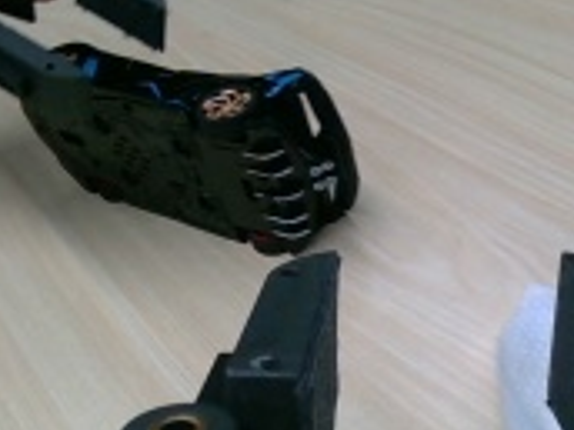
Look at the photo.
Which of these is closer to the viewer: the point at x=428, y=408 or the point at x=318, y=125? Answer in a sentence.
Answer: Between the point at x=428, y=408 and the point at x=318, y=125, the one more in the foreground is the point at x=428, y=408.
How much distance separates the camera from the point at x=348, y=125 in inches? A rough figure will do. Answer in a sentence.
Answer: The point at x=348, y=125 lies at roughly 14 in from the camera.
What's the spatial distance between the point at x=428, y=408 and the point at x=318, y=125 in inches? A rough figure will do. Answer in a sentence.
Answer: The actual distance between the point at x=428, y=408 and the point at x=318, y=125 is close to 4 in.
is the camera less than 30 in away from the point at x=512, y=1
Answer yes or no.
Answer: yes
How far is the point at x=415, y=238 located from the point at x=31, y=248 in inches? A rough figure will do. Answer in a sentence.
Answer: The real-world distance between the point at x=415, y=238 and the point at x=31, y=248 is approximately 7 in.
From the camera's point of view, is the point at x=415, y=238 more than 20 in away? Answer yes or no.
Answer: no
